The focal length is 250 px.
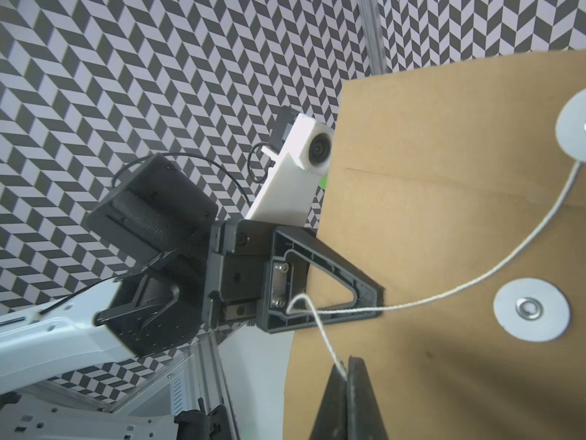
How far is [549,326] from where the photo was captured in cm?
7.6

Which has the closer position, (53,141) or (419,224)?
(419,224)

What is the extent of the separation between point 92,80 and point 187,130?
143mm

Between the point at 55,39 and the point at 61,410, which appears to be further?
the point at 55,39

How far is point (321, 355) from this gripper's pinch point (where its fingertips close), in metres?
0.060

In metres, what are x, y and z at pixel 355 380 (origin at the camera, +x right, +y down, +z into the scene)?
(0.020, 0.048, 0.075)

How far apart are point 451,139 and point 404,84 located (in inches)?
1.38

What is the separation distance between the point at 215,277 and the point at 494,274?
0.144m

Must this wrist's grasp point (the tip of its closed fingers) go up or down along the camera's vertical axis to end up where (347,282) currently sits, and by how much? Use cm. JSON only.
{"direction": "up", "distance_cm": 2.2}

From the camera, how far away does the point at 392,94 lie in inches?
4.56

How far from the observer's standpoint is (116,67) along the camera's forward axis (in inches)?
18.04

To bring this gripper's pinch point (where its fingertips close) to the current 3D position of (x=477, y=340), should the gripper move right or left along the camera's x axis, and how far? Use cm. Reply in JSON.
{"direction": "right", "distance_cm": 6.1}

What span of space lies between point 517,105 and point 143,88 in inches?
21.80

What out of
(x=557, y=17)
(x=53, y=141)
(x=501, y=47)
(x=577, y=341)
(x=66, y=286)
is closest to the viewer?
(x=577, y=341)

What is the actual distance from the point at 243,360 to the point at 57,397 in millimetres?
377

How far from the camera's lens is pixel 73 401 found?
0.609 meters

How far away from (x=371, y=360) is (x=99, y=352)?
22.2 centimetres

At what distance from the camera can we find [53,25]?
0.416 m

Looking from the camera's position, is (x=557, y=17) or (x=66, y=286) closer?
(x=557, y=17)

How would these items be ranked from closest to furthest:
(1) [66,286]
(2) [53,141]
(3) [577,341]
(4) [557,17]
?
(3) [577,341] < (4) [557,17] < (2) [53,141] < (1) [66,286]

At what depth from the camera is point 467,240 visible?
0.089m

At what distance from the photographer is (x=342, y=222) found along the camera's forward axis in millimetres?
139

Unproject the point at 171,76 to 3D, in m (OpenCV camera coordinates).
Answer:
(-0.214, -0.241, 0.491)

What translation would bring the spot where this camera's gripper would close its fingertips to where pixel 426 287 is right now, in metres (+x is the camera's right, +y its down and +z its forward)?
(0.041, -0.026, 0.011)

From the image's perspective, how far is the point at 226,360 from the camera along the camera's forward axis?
62.5cm

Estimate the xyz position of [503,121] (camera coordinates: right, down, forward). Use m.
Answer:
(0.077, -0.034, 0.081)

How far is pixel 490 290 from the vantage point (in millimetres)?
85
